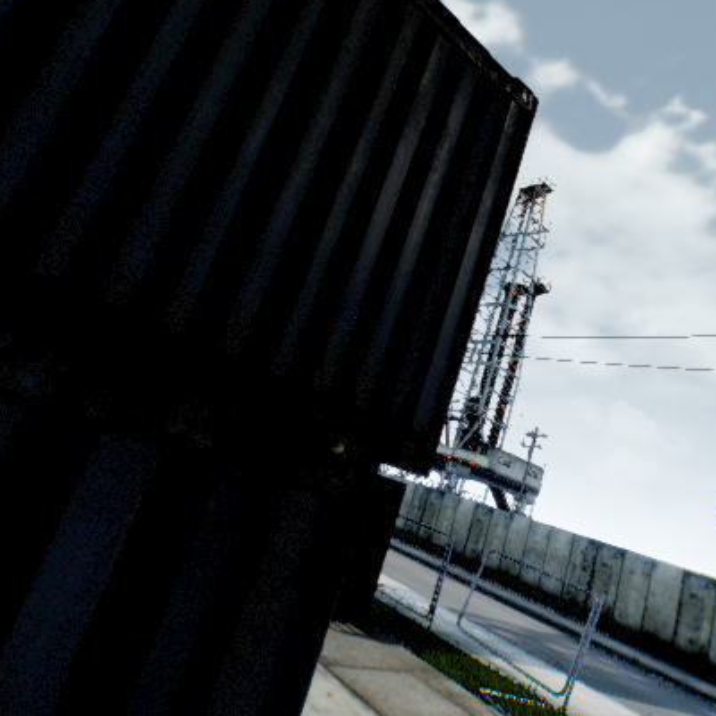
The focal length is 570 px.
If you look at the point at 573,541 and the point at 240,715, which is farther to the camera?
the point at 573,541

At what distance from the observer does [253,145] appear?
302cm

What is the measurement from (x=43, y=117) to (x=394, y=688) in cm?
943

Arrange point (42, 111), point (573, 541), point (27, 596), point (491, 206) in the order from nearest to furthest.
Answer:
point (27, 596)
point (42, 111)
point (491, 206)
point (573, 541)

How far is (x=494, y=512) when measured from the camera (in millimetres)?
30296

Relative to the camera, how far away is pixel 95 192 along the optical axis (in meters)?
2.60

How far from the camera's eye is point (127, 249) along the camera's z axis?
269 cm

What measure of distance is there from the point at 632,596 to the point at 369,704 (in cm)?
1949

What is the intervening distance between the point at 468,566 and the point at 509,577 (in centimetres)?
261

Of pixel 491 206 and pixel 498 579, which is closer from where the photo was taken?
pixel 491 206

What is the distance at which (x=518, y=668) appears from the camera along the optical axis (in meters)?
12.5

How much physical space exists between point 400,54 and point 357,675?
8.99 metres

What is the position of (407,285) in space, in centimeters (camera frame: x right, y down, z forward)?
(33, -48, 367)

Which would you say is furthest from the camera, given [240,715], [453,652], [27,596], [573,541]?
[573,541]

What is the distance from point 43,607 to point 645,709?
55.8 feet

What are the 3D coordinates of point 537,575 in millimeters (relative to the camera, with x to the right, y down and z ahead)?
(8482, 10037, 27203)

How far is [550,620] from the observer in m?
22.9

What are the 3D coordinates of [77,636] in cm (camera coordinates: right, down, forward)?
(-60, 59, 131)

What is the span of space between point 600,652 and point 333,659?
1471 centimetres

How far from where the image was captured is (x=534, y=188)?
2217 inches

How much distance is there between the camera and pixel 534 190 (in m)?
57.0

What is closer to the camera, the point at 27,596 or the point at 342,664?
the point at 27,596

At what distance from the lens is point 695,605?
71.5 feet
